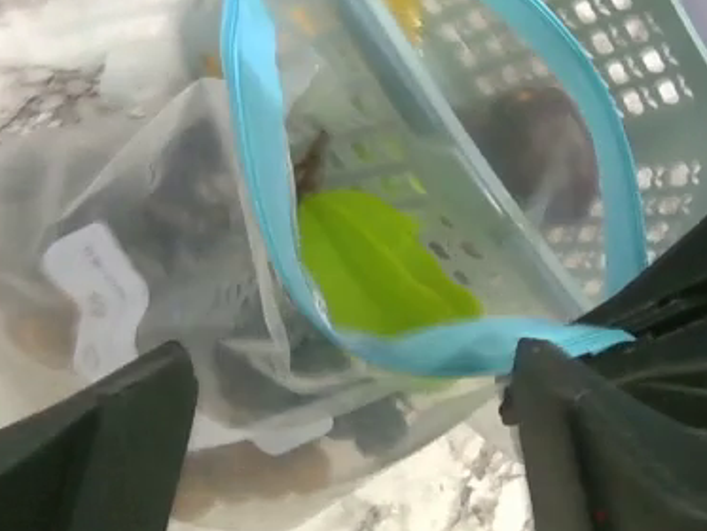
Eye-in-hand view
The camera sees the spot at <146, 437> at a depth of 11.8 cm.
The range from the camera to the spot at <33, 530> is 8.2 cm.
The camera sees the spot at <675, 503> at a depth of 6.8 cm.
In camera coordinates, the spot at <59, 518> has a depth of 8.8 cm.
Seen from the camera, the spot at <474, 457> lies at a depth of 52.1 cm.
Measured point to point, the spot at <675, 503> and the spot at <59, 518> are 6.8 cm apart.
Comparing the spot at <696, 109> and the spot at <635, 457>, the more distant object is the spot at <696, 109>.
